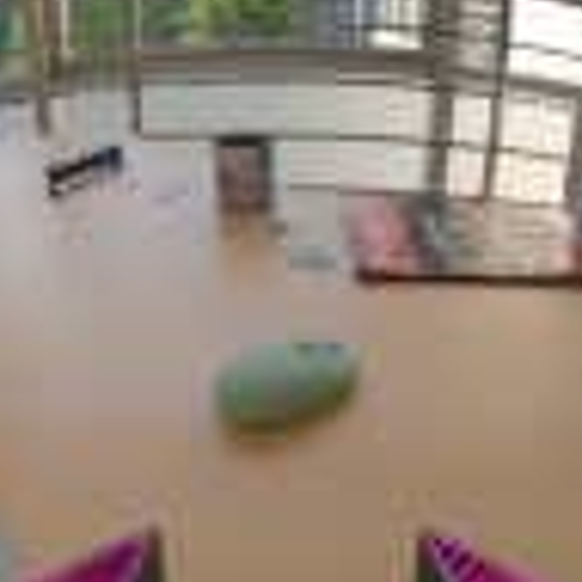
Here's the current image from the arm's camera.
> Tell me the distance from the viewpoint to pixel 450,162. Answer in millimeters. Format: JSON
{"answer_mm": 1923}
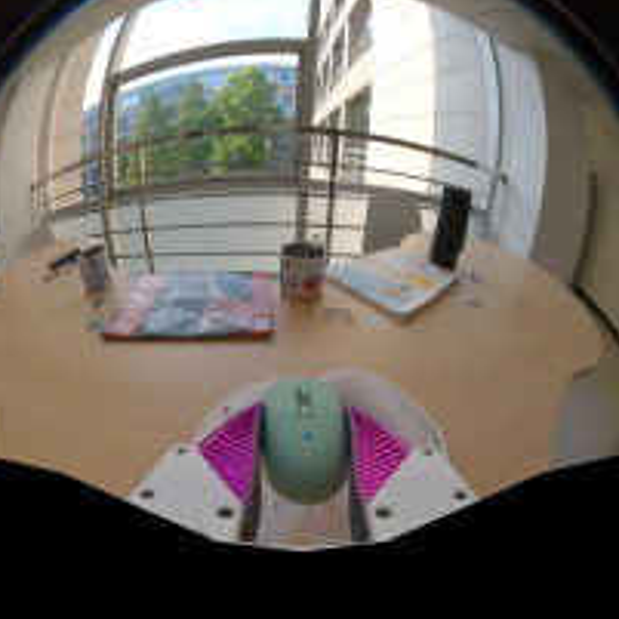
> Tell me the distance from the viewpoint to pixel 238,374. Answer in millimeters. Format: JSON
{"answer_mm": 305}
